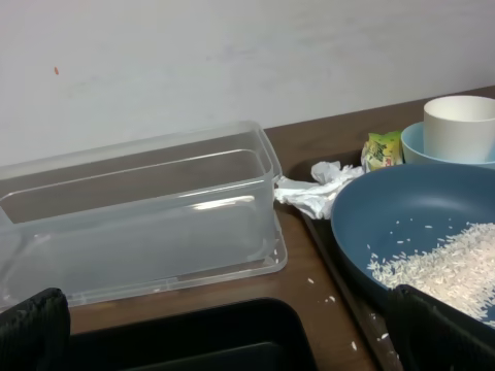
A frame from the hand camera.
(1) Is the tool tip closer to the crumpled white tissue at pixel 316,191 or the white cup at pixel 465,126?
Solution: The crumpled white tissue is closer.
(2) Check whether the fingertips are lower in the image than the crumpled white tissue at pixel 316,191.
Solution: Yes.
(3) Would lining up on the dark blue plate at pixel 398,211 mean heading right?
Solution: Yes
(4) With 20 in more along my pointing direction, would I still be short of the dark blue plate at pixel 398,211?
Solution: No
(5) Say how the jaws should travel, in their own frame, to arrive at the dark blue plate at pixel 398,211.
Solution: It's 7.1 in right, 4.1 in down and 9.0 in forward in the gripper's frame.
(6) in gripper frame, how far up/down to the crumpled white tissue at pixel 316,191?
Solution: You'd move 3.7 in down.
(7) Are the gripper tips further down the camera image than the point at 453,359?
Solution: No.
